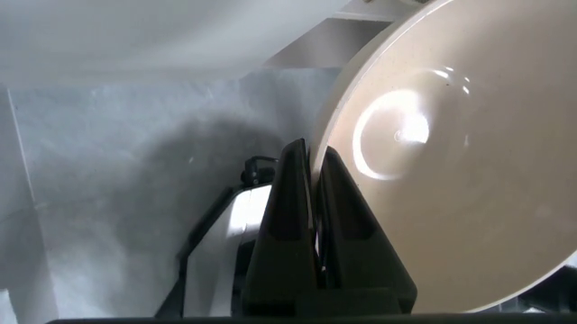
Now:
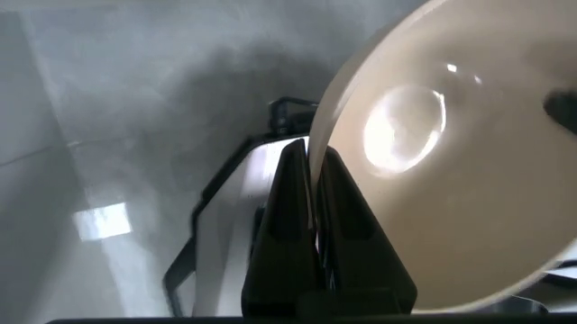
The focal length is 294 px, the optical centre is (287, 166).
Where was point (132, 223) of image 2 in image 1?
[96, 284]
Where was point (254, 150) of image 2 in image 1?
[236, 197]
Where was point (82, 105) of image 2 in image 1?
[56, 169]
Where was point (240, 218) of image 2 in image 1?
[225, 256]
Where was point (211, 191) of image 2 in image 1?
[198, 235]
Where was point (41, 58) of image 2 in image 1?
[19, 127]
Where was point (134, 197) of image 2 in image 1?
[101, 256]
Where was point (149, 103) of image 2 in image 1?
[123, 165]
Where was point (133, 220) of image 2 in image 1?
[97, 282]
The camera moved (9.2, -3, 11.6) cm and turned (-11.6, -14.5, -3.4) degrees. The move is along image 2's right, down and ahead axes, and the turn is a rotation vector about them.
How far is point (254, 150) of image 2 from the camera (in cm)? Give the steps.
Match in image 1: (236, 197)
Lens distortion: small
Corrected for the turn = (236, 197) rotated by (11.6, 14.5, 3.4) degrees = (311, 136)
Disparity in x = 311 - 254 = 57 px
Pixels from centre = 311 - 287 = 24 px
Depth = (focal length * move right - pixels from centre * move ahead) / disparity = (294 * 9.2 - 24 * 11.6) / 57 = (2704.8 - 278.4) / 57 = 2426.4 / 57 = 42.6 cm
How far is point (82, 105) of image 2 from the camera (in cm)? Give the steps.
Match in image 1: (56, 169)
Lens distortion: small
Corrected for the turn = (56, 169) rotated by (11.6, 14.5, 3.4) degrees = (157, 102)
Disparity in x = 157 - 82 = 75 px
Pixels from centre = 157 - 287 = -130 px
Depth = (focal length * move right - pixels from centre * move ahead) / disparity = (294 * 9.2 - (-130) * 11.6) / 75 = (2704.8 - (-1508)) / 75 = 4212.8 / 75 = 56.2 cm
